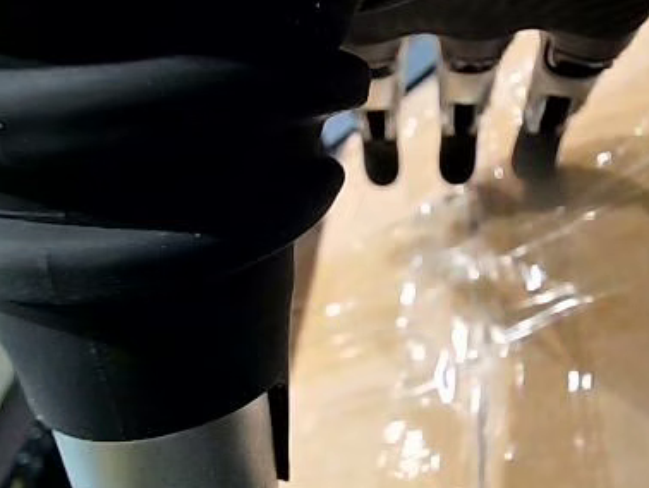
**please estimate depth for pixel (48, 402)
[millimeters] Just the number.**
72

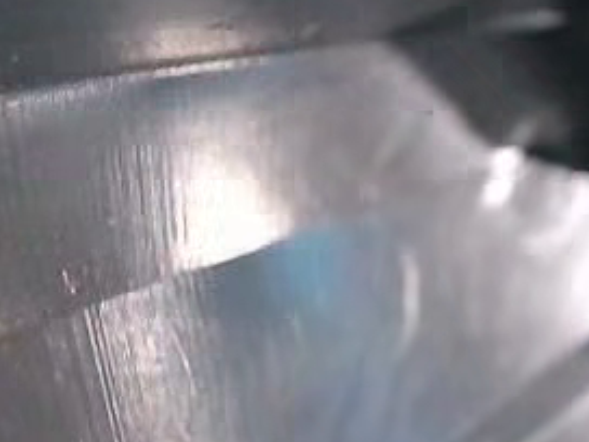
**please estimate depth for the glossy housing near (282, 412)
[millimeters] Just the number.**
87

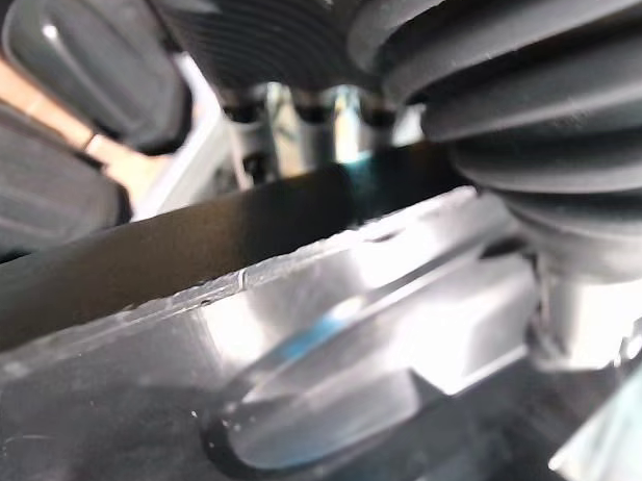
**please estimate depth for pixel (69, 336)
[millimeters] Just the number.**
70

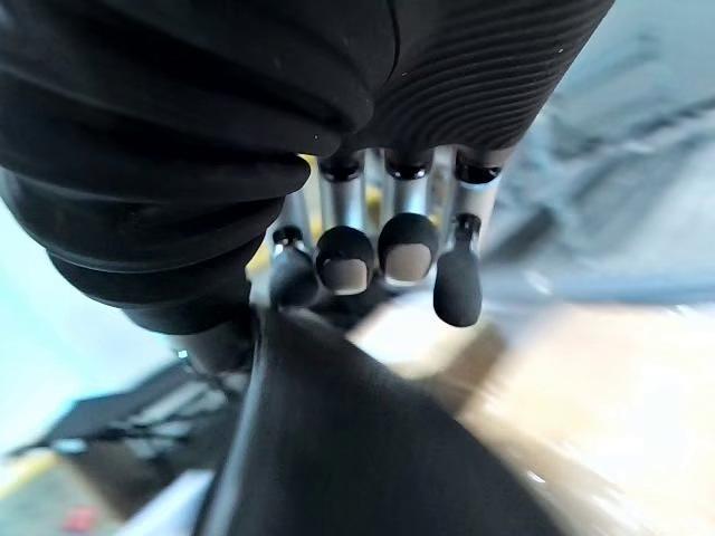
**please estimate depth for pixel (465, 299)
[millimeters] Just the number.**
123

